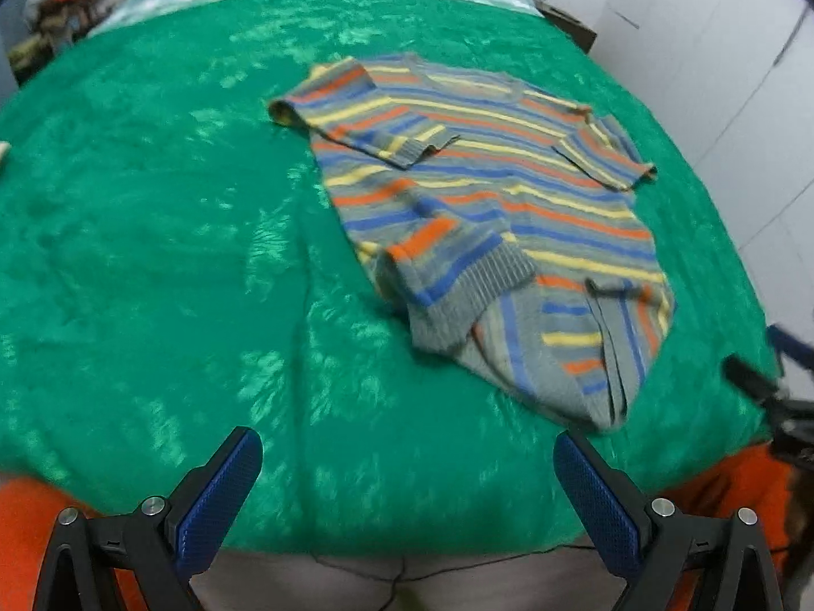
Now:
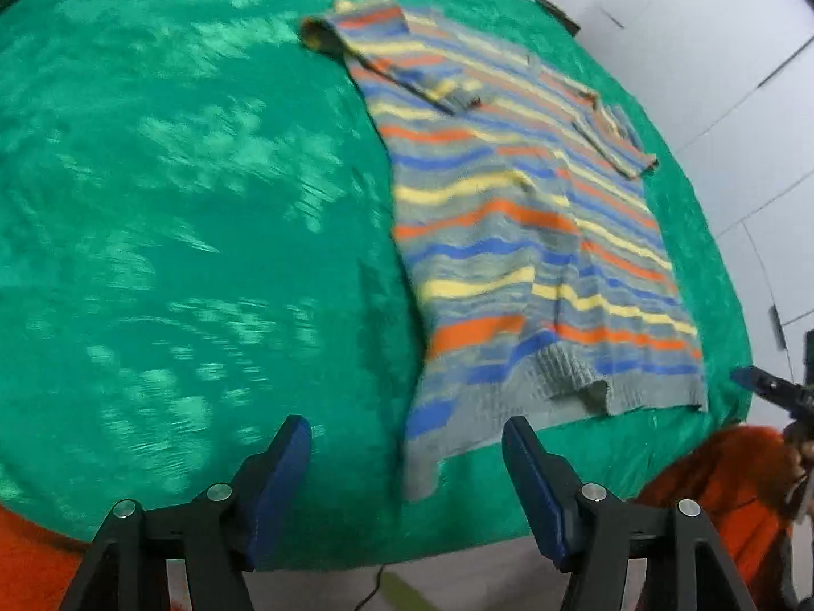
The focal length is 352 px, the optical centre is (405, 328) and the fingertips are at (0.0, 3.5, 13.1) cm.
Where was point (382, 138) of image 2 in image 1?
[335, 207]
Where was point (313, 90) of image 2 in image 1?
[278, 170]
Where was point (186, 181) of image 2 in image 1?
[179, 264]
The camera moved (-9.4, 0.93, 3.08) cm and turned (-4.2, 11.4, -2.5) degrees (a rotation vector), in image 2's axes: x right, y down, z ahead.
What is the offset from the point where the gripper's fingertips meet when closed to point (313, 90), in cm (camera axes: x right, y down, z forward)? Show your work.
Match in image 1: (278, 170)
Lens distortion: large, but it mostly cancels out here
Corrected for the turn = (278, 170) rotated by (4.2, -11.4, 2.5) degrees = (193, 112)
Parallax in x = 193 − 313 = -120 px
Pixels from centre = 193 − 405 = -212 px
Depth = (focal length × move right − pixels from centre × move ahead) ÷ parallax = (352 × (-9.4) − (-212) × 3.08) ÷ (-120) = (-3308.8 − (-652.96)) ÷ (-120) = -2655.84 ÷ (-120) = 22.1 cm
Right of the camera ≈ -7.1 cm
Down from the camera ≈ -18.4 cm
Offset = (right, down, depth) − fingertips = (-7.1, -18.4, 22.1) − (0.0, 3.5, 13.1) = (-7.1, -21.9, 9.0) cm
Is that point where the fingertips would close? no
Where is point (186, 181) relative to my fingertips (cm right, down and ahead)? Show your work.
Match in image 1: (179, 264)
Lens distortion: too large to triangulate
Estimated depth ≈ 16.1 cm
Right of the camera ≈ -12.6 cm
Down from the camera ≈ -8.5 cm
Offset = (right, down, depth) − fingertips = (-12.6, -8.5, 16.1) − (0.0, 3.5, 13.1) = (-12.6, -12.0, 3.0) cm
Is that point where the fingertips would close? no
